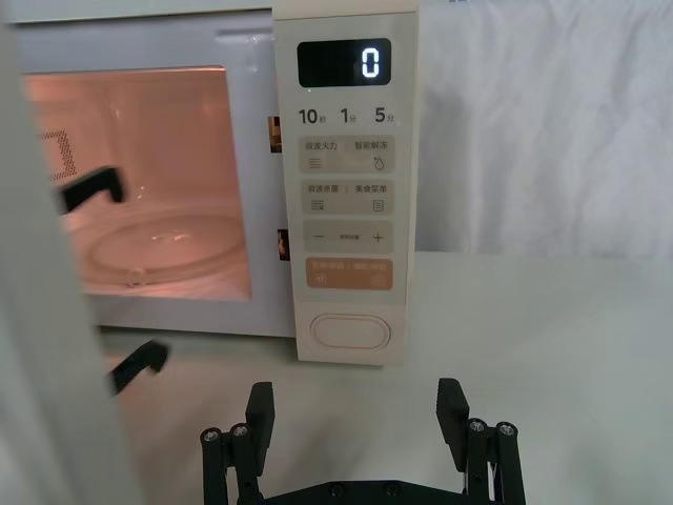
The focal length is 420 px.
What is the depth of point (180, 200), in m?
0.593
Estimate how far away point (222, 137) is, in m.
0.554
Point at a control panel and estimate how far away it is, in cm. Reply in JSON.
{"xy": [345, 189], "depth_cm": 25.8}
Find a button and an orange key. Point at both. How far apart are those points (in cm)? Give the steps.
Button: at (351, 332), depth ≈ 29.8 cm
Orange key: at (349, 275), depth ≈ 28.1 cm
Gap across the image ≈ 4.2 cm
Depth gap = 29.8 − 28.1 = 1.7 cm
Distance = √(gap across the image² + depth gap²) = √(4.2² + 1.7²) = 4.5 cm
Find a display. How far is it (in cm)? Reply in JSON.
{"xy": [343, 63], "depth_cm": 23.1}
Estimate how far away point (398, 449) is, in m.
0.255
